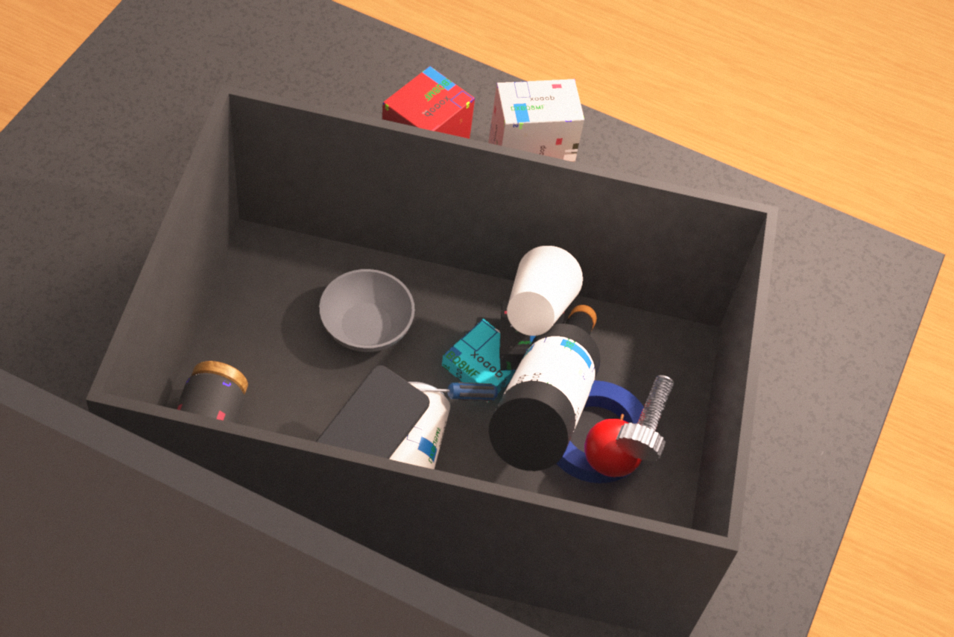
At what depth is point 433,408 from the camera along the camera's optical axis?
4.893ft

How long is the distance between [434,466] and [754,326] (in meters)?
0.359

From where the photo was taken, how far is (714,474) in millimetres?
1431

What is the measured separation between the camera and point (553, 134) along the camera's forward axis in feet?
5.294

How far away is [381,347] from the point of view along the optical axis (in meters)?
1.560

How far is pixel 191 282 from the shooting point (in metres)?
1.526

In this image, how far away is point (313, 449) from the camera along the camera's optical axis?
4.190ft

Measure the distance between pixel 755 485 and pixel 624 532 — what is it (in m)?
0.322

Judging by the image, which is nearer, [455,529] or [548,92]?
[455,529]

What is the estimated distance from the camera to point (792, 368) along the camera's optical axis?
1.637m

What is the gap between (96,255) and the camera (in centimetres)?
163.8

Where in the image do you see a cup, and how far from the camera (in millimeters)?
(542, 289), 1455 millimeters

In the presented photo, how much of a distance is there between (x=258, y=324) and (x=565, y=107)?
424 mm

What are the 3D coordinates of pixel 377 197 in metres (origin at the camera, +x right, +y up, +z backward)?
(-0.111, 0.136, -1.592)

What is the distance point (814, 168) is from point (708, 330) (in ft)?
4.146

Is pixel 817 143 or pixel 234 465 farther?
pixel 817 143

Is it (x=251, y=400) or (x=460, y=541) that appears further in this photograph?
(x=251, y=400)

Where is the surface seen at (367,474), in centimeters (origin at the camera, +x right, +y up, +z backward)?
(-10.0, -14.1, -128.8)

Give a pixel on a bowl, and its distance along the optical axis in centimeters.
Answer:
(367, 309), 162.1 centimeters
